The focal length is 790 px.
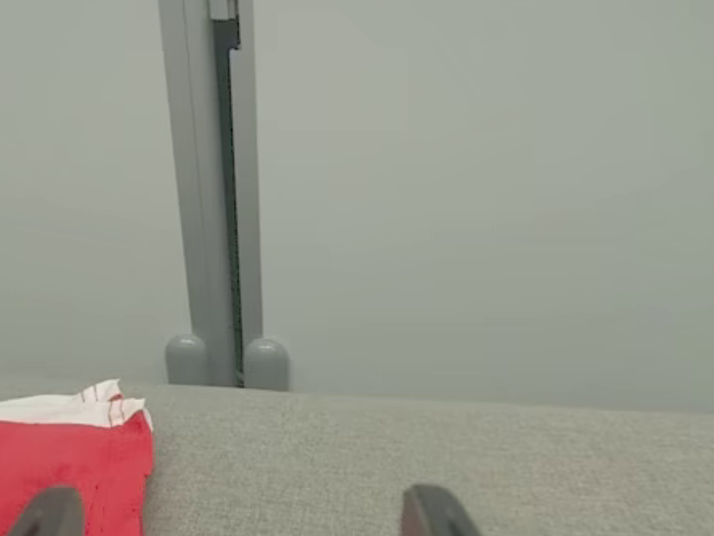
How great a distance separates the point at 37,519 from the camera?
86 mm

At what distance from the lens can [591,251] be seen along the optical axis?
0.629m

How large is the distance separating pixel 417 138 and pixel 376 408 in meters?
0.297

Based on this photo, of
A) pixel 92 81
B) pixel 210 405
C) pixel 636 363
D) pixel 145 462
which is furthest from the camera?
pixel 636 363

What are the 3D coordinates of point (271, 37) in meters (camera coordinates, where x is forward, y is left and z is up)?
(0.590, 0.062, 0.156)

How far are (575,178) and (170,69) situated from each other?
29.9cm

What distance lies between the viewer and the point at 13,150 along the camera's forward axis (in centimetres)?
63.2

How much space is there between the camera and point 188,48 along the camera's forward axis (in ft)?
1.977

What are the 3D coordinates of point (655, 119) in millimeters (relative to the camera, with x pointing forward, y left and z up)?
(593, -193, 93)

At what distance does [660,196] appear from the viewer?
0.611 metres

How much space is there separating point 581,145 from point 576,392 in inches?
7.74

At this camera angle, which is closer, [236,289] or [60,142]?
[60,142]

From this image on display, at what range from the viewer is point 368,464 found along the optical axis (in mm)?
300

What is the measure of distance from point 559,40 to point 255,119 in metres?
0.208

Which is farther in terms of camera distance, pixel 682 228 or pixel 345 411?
pixel 682 228

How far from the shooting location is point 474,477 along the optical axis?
29.7 centimetres

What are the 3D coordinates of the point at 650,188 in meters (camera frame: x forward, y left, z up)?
(0.610, -0.199, 0.050)

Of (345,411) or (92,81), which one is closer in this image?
(345,411)

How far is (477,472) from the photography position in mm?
300

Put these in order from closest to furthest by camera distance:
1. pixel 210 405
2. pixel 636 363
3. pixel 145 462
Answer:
pixel 145 462 < pixel 210 405 < pixel 636 363

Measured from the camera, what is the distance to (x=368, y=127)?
1.993 feet

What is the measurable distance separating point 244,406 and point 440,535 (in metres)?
0.264

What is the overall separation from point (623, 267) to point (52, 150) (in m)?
0.445
